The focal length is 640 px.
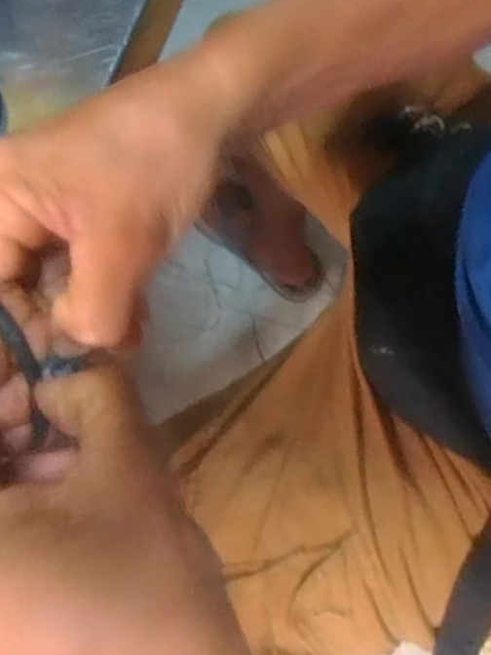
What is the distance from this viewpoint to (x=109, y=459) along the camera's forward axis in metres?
0.185

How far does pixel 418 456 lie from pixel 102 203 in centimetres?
29.6

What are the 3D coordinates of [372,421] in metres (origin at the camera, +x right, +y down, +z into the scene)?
(0.078, 0.054, 0.438)

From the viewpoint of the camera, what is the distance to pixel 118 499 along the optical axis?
0.179 metres

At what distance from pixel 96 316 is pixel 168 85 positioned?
3.21 inches

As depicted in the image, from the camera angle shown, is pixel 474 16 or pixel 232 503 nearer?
pixel 474 16

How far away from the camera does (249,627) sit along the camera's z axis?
42.1cm

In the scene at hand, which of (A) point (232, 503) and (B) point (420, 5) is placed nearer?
(B) point (420, 5)

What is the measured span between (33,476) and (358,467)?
0.822 ft

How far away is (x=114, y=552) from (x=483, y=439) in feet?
0.926

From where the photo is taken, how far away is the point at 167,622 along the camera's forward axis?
0.168 meters

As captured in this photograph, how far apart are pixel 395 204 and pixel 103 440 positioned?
286 mm

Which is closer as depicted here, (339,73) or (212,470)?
(339,73)

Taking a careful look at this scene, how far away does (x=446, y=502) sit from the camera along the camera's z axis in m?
0.418

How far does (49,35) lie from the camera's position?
0.289 meters

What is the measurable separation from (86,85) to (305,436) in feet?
0.888

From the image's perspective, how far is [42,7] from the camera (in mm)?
295

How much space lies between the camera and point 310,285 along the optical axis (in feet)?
3.305

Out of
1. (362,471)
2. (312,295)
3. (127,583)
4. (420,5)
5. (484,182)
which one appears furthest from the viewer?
(312,295)

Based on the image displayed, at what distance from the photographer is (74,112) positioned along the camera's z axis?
20.4 centimetres

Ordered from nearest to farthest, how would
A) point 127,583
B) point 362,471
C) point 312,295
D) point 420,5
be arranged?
point 127,583 → point 420,5 → point 362,471 → point 312,295

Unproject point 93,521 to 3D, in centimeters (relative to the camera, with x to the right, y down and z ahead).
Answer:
(-4.0, 4.7, 17.2)

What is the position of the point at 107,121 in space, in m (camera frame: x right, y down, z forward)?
(-0.046, -0.068, 0.199)
